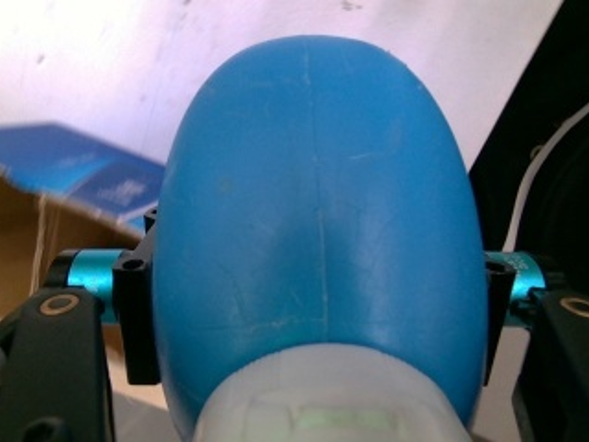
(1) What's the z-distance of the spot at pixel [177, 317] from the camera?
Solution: Around 6.7 centimetres
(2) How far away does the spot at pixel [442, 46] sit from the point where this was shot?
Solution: Around 35.7 centimetres
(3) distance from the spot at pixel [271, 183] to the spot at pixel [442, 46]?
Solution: Around 34.7 centimetres
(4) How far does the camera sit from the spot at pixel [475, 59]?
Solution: Around 36.1 centimetres
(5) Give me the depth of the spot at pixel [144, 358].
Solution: Around 8.4 centimetres
